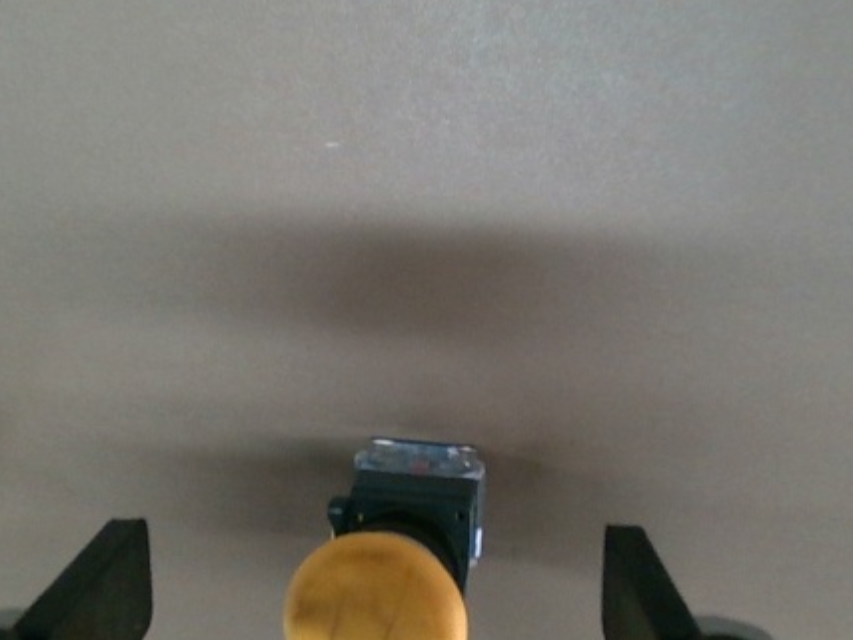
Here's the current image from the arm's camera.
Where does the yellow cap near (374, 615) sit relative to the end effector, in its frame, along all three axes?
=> 0.1 cm left, then 1.1 cm down, then 0.9 cm back
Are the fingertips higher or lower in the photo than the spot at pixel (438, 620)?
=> higher
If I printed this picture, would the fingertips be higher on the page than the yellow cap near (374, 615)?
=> yes
